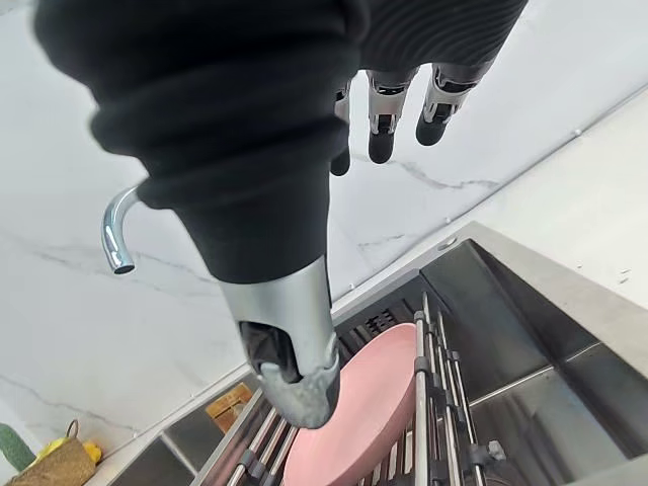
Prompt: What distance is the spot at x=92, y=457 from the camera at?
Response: Approximately 67.5 centimeters

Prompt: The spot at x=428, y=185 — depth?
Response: Approximately 48.2 centimeters

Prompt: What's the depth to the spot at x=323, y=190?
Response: Approximately 6.2 centimeters

